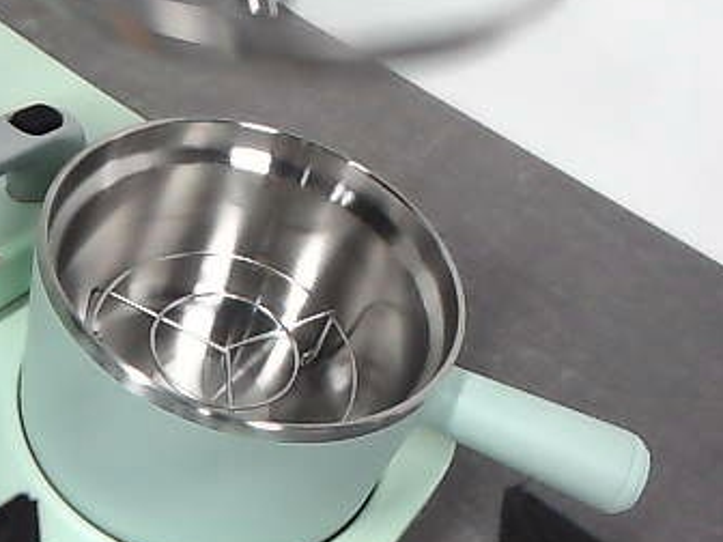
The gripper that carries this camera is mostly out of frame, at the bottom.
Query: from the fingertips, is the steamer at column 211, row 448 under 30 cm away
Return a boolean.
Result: true
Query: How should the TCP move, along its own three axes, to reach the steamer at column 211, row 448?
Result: left by 1.8 cm, then down by 8.2 cm, then forward by 15.9 cm
